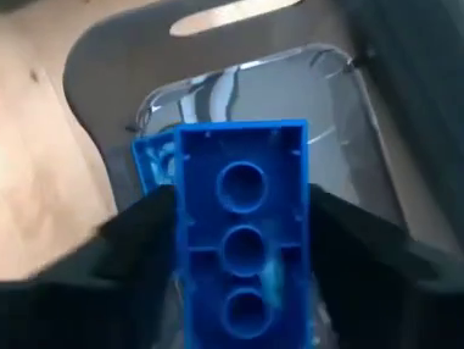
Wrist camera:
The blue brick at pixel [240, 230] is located 1.5 centimetres from the end effector's fingertips.
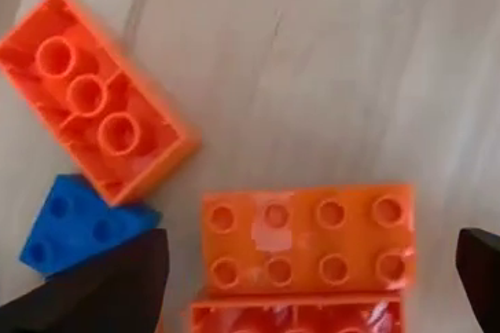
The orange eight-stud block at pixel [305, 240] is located 2.0 centimetres from the end effector's fingertips.
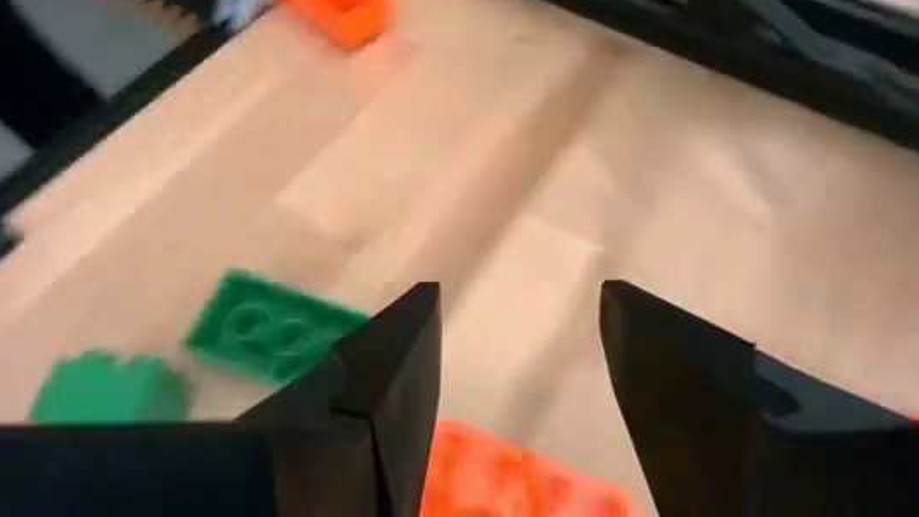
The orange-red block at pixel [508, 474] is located 9.0 centimetres from the end effector's fingertips.
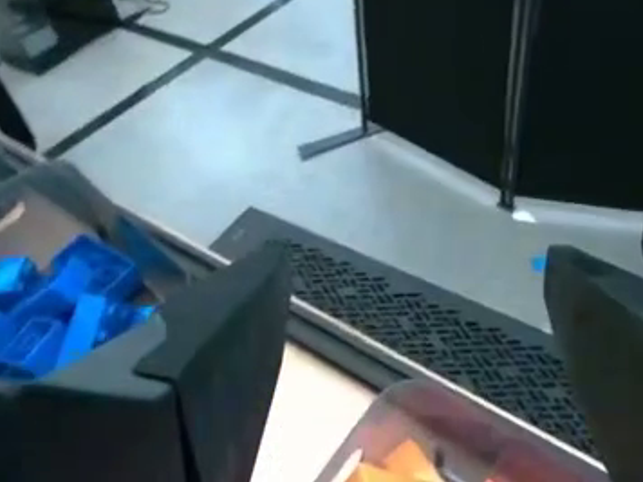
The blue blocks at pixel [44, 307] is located 35.7 centimetres from the end effector's fingertips.
